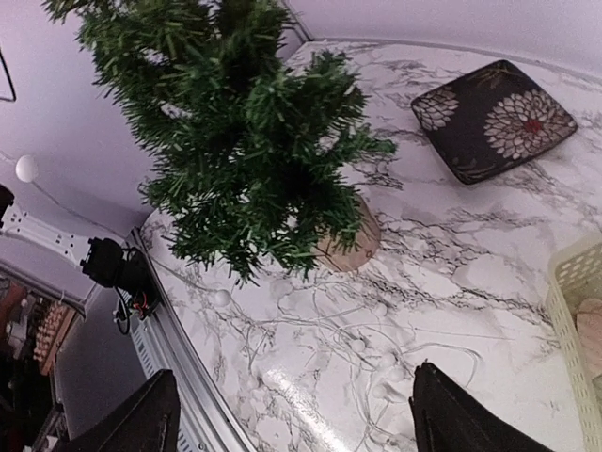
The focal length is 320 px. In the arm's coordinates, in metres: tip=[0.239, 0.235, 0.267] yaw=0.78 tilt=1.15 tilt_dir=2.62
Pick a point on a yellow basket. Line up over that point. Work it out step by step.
Yellow basket: pixel (571, 287)
Spot straight below the gripper: (424, 402)
Offset right in the image ≈ 0.176 m
Offset up in the image ≈ 0.070 m
Image right, in the arm's axes = (cos(yaw), sin(yaw)) = (cos(0.78), sin(0.78)) = (0.711, 0.703)
Image up, in the arm's axes = (-sin(yaw), cos(yaw)) = (-0.703, 0.711)
Move = offset right * image right + offset up * image up = 0.176 * (0.711, 0.703) + 0.070 * (-0.703, 0.711) = (0.076, 0.173) m
New position = tip + move = (0.239, 0.235) + (0.076, 0.173) = (0.315, 0.408) m
Length of the move = sqrt(0.076^2 + 0.173^2) = 0.189 m
Already lined up (within 0.02 m)? 0.189 >= 0.02, so no
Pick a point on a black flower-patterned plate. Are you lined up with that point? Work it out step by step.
Black flower-patterned plate: pixel (492, 120)
Spot straight below the gripper: (424, 402)
Offset right in the image ≈ 0.182 m
Offset up in the image ≈ 0.325 m
Image right, in the arm's axes = (cos(yaw), sin(yaw)) = (cos(0.78), sin(0.78)) = (0.711, 0.703)
Image up, in the arm's axes = (-sin(yaw), cos(yaw)) = (-0.703, 0.711)
Move = offset right * image right + offset up * image up = 0.182 * (0.711, 0.703) + 0.325 * (-0.703, 0.711) = (-0.099, 0.359) m
New position = tip + move = (0.239, 0.235) + (-0.099, 0.359) = (0.140, 0.594) m
Length of the move = sqrt((-0.099)^2 + 0.359^2) = 0.372 m
Lined up (within 0.02 m)? 0.372 >= 0.02, so no
